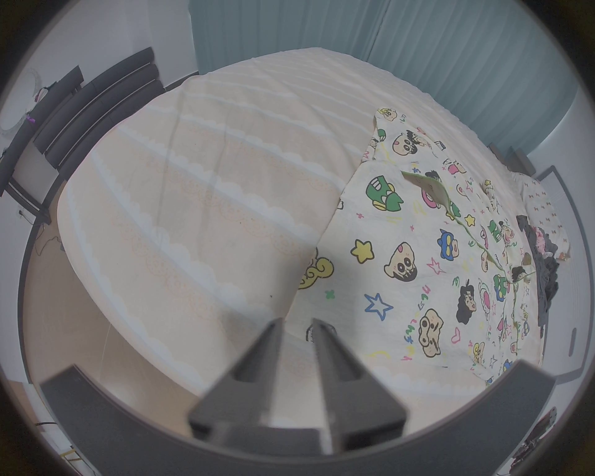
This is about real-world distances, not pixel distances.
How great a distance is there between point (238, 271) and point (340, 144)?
20.4 cm

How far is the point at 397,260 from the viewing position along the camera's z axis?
0.14 m

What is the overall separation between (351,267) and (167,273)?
15.5 cm

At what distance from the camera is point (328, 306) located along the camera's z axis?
0.391 ft

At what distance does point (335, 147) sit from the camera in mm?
193

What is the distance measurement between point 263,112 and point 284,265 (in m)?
0.23

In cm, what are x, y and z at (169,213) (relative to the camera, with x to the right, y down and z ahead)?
(-12.0, -2.3, 12.7)

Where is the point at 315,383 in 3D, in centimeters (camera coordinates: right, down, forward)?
(1.4, 11.1, 9.6)

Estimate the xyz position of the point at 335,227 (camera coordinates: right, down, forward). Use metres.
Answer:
(0.035, -0.009, 0.144)

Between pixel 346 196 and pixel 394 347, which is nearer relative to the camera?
pixel 394 347

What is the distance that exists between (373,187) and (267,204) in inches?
4.76

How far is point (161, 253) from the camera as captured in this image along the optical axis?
0.11 m

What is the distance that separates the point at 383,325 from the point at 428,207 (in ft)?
0.52

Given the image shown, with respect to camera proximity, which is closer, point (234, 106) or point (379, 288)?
point (379, 288)

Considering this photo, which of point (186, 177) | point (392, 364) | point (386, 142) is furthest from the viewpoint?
point (386, 142)

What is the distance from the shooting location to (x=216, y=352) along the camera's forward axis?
0.312 ft

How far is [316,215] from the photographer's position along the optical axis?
149mm

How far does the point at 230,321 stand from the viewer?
105 millimetres

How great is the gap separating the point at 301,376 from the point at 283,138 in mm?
251

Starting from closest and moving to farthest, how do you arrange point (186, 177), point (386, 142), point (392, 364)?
point (392, 364) < point (186, 177) < point (386, 142)

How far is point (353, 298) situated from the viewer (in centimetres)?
12.4

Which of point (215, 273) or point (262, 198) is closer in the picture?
point (215, 273)

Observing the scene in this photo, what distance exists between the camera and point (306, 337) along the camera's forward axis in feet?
0.36
